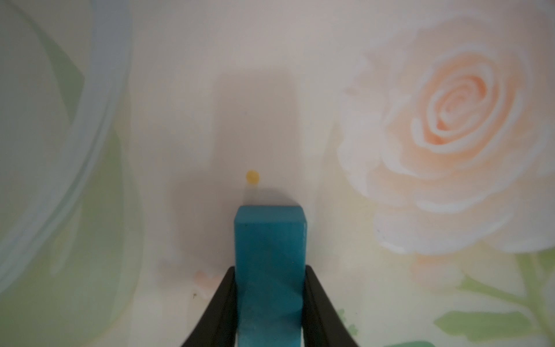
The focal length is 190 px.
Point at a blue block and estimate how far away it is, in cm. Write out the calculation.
Position in the image: (270, 228)
Opposite edges: (235, 276), (304, 276)
Size in pixels = 304 - 235 = 69 px
True size ~ 2.8 cm
Distance = focal length * true size / size in pixels = 190 * 2.8 / 69 = 7.7 cm
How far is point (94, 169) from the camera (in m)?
0.091
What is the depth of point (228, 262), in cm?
9.7
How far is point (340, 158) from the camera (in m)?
0.081
